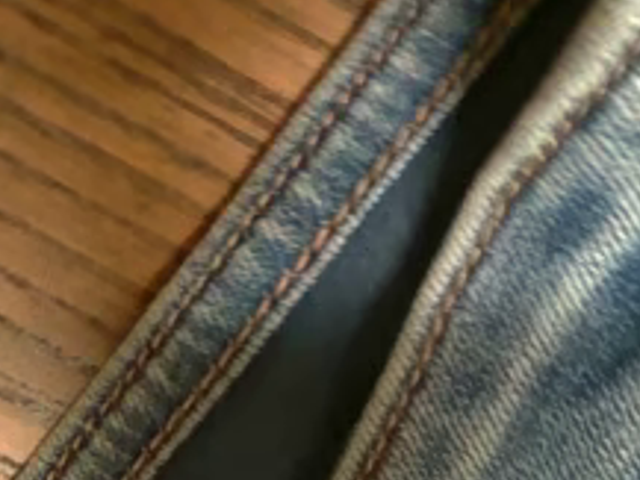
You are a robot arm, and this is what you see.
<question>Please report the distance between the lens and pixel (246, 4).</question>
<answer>0.086 metres or so.</answer>
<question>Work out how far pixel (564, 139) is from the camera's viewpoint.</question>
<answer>0.090 metres from the camera.</answer>
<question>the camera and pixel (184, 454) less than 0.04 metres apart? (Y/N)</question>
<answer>N</answer>
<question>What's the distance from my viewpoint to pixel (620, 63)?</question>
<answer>It's 0.088 metres away.</answer>
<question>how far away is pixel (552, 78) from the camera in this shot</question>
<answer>Estimated at 0.089 metres.</answer>
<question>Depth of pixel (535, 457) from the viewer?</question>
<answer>Somewhere near 0.099 metres.</answer>
